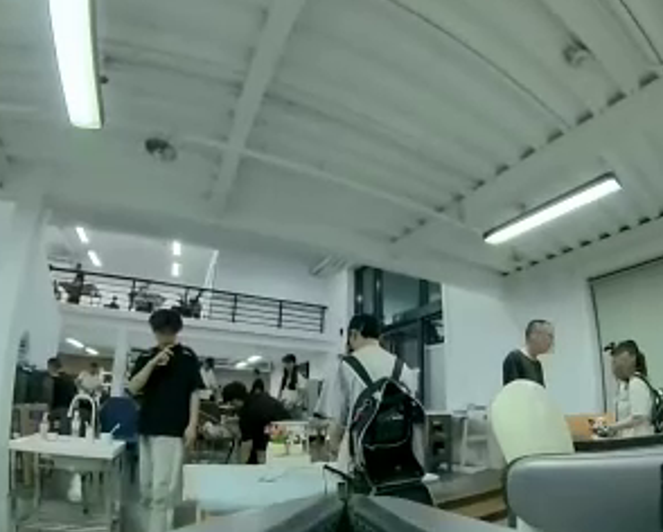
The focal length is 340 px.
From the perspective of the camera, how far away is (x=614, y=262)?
3406 mm

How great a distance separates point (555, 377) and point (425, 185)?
9.681 ft

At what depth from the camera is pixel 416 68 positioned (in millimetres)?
1894

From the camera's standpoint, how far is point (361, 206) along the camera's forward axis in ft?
10.76

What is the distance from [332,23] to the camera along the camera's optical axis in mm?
1671

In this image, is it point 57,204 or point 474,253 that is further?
point 474,253

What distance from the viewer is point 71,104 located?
161.7cm

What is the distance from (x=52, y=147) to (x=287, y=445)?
2.96 m

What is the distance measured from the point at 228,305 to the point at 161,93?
395.4 cm

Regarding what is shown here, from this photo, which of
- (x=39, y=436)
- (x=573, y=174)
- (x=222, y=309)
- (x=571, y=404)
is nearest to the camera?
(x=39, y=436)

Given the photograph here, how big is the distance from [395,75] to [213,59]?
1.05 metres

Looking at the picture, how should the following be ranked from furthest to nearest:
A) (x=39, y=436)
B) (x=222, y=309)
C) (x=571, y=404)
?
(x=222, y=309), (x=571, y=404), (x=39, y=436)

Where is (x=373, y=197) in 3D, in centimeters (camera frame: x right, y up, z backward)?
(37.5, 63.2, -313.4)

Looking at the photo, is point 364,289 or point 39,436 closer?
point 39,436

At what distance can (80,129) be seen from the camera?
2224 mm

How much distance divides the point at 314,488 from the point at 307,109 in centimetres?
231.0

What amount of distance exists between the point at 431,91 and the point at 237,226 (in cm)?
201.2

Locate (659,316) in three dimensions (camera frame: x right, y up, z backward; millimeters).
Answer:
(3749, -412, -2974)

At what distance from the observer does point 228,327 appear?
5.38m

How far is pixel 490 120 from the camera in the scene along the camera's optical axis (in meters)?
2.19

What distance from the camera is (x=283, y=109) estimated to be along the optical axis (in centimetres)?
223.8

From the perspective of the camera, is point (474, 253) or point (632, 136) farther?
point (474, 253)

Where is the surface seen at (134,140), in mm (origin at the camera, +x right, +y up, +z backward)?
(-1480, 991, -2413)
